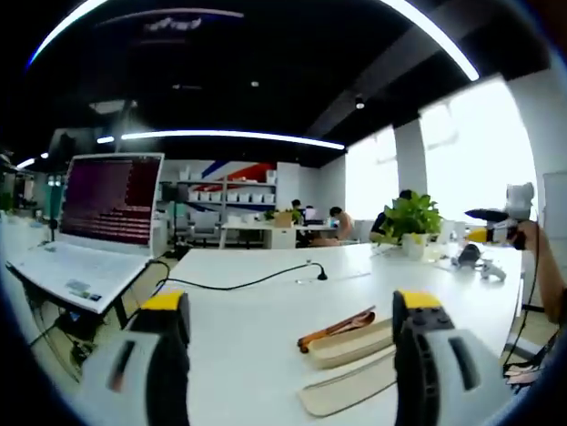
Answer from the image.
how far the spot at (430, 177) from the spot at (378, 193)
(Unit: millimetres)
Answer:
about 1210 mm
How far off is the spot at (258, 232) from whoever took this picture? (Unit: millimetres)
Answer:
about 3766 mm
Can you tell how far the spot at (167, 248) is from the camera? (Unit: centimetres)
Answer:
about 349.6 cm
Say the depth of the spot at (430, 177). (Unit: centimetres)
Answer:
about 202.0 cm
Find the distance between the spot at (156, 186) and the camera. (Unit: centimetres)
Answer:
about 36.8 cm
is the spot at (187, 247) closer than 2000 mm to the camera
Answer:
no
